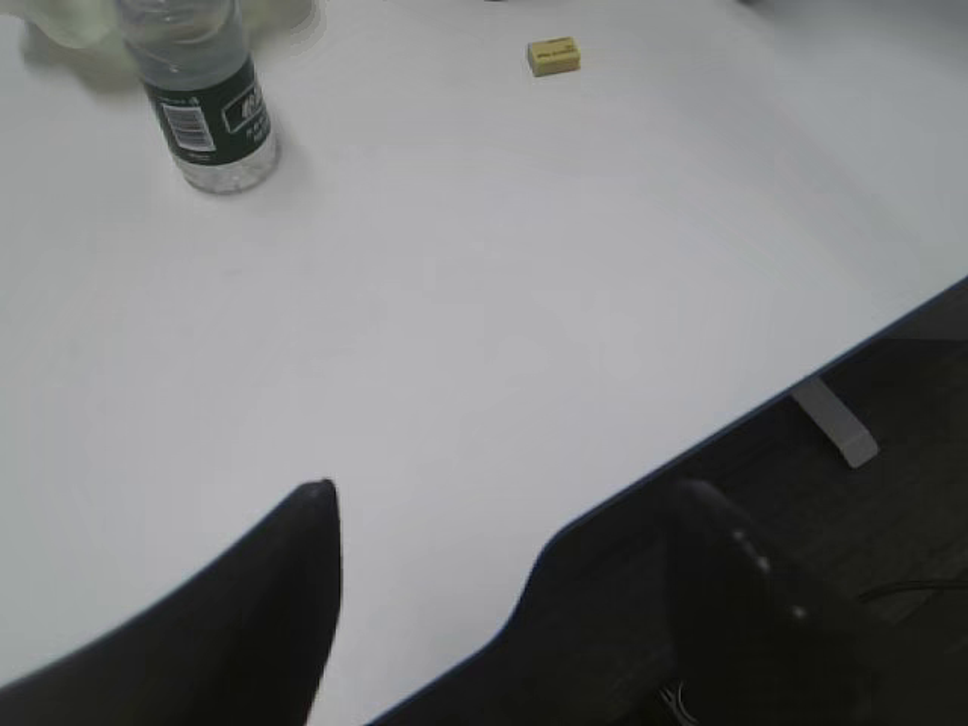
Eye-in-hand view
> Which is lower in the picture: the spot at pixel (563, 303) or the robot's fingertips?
the robot's fingertips
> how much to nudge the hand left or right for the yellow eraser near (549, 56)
right: 1.5 in
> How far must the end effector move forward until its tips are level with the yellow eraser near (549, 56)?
16.9 in
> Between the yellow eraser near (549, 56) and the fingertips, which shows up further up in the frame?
the yellow eraser near (549, 56)
